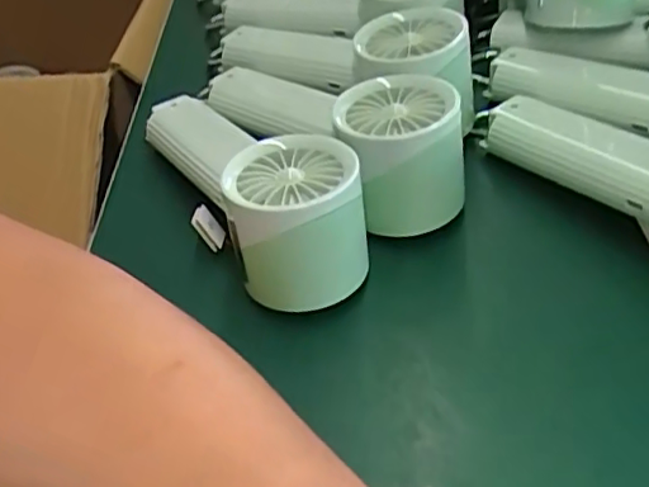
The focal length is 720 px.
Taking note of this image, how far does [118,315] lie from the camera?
0.851ft

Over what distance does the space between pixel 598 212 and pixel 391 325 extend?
12.0 cm

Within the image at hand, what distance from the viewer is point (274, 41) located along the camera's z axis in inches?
18.50

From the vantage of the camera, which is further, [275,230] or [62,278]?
[275,230]

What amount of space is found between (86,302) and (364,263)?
0.134m

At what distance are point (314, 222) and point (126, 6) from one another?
1.681 ft

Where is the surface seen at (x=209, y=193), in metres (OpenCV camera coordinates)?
(-0.059, -0.026, 0.373)

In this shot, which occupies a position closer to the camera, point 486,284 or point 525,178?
point 486,284

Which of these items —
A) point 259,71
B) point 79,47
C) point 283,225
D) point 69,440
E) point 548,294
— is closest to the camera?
point 69,440

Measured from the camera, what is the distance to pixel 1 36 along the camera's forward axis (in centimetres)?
87.8

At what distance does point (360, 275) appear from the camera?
1.123ft

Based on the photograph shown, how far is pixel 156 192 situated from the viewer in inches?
16.72

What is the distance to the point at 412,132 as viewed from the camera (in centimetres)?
33.1

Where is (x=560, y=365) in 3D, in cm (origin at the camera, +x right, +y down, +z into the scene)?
(10.4, 5.4, 31.5)

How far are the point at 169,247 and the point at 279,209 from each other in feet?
0.375

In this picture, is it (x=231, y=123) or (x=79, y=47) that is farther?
(x=79, y=47)

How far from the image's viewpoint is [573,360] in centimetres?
31.5

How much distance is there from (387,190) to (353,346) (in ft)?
0.250

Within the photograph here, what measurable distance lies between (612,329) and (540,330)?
33 millimetres

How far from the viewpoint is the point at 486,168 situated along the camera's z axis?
0.403 m

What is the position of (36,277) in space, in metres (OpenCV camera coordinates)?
(-0.108, 0.013, 0.270)

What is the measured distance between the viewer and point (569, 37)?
41.5 cm

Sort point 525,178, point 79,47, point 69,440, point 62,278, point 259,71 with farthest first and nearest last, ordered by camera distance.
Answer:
1. point 79,47
2. point 259,71
3. point 525,178
4. point 62,278
5. point 69,440
